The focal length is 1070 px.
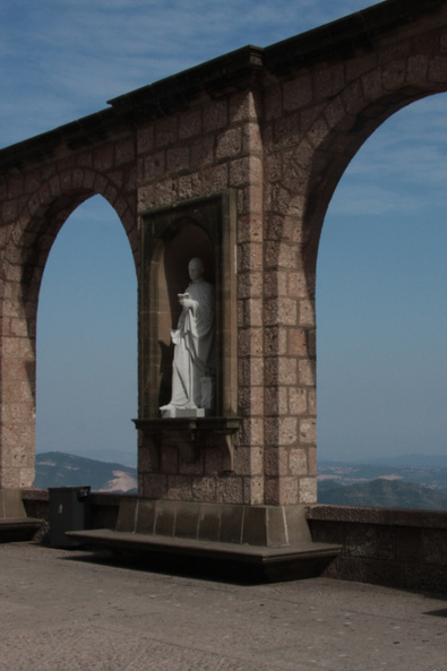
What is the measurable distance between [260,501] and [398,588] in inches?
59.2

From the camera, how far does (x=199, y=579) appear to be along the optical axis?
29.2 ft

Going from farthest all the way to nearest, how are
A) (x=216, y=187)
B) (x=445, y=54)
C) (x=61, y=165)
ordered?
(x=61, y=165) → (x=216, y=187) → (x=445, y=54)

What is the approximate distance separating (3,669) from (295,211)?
4.94m

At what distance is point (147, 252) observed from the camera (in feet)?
33.2

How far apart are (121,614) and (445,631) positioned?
6.97ft

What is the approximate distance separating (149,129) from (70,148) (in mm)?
1622

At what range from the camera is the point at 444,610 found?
276 inches

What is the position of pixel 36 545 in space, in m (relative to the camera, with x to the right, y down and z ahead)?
(-2.09, 2.36, 12.00)

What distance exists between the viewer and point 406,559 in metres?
8.03

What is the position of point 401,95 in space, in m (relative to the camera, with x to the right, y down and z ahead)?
(1.40, -1.89, 8.45)

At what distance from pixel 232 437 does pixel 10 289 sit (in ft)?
15.4

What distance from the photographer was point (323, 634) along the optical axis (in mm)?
6244

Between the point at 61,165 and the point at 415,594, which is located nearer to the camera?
the point at 415,594

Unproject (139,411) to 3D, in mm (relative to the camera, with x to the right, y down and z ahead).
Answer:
(-794, 721, 10182)

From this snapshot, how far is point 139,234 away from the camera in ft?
33.7

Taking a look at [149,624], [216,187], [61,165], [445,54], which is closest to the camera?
[149,624]

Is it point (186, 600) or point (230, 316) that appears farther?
point (230, 316)

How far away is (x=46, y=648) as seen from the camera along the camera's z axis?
588 centimetres

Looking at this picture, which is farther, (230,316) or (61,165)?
(61,165)

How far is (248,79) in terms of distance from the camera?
9.25 metres

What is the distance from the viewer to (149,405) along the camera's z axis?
1004 centimetres

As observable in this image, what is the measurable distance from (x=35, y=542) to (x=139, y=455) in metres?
2.77
